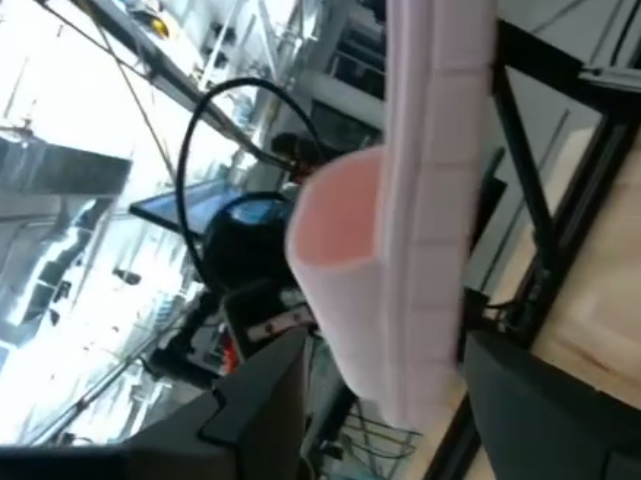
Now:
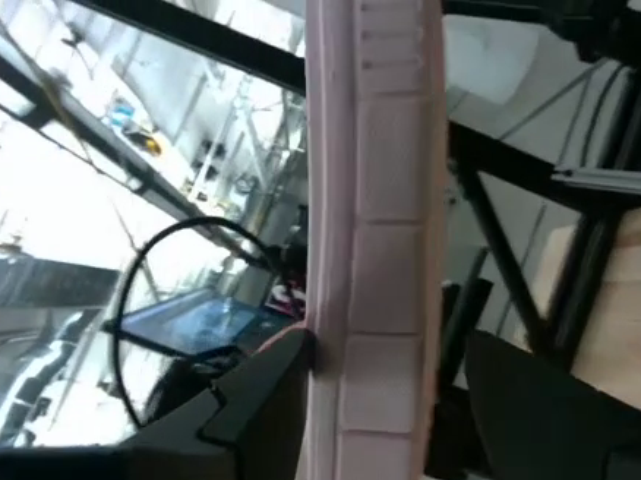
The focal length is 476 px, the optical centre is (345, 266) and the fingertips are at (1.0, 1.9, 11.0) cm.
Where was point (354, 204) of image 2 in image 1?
[432, 53]
